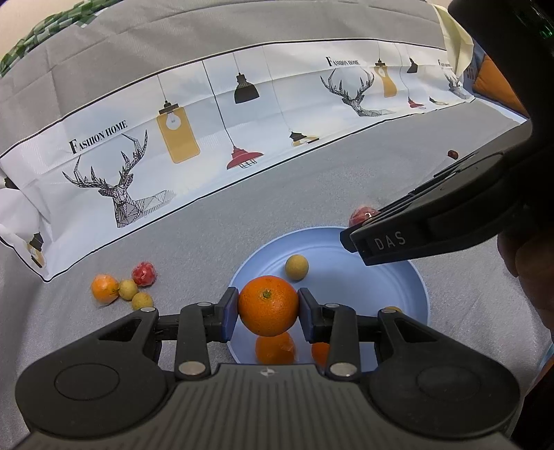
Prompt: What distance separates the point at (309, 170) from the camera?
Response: approximately 44.3 centimeters

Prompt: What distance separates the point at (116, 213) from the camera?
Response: approximately 43.3 centimeters

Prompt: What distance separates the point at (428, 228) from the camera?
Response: approximately 7.9 centimeters

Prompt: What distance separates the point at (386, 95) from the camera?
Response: approximately 64.2 centimeters

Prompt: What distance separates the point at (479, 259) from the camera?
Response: approximately 24.2 centimeters

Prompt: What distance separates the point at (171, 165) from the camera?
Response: approximately 48.0 centimeters

